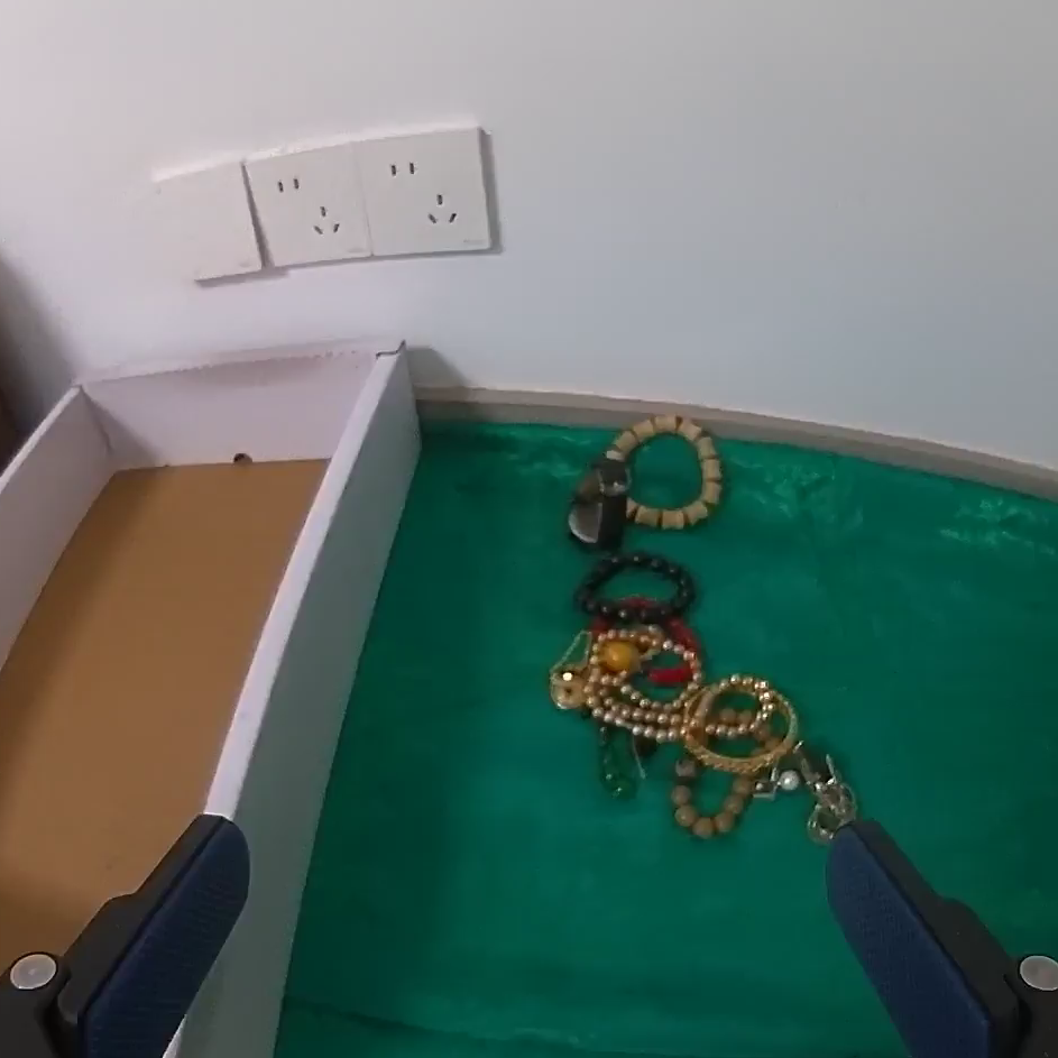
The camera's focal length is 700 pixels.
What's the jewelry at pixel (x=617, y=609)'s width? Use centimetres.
7.7 centimetres
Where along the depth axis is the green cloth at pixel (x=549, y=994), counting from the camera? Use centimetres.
31.0 centimetres
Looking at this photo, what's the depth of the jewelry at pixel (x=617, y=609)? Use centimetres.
43.7 centimetres
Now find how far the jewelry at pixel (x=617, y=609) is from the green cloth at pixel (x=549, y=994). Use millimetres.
236 millimetres
